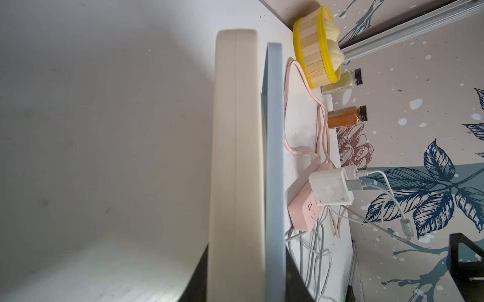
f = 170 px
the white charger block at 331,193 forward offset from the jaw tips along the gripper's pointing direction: 0.163 metres.
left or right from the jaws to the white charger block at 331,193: Right.
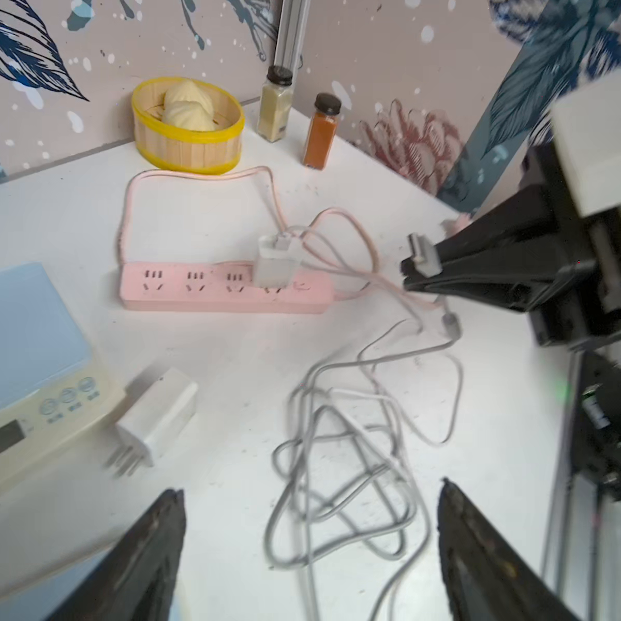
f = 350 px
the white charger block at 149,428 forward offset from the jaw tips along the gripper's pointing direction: 0.128 metres.
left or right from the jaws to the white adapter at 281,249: Left.
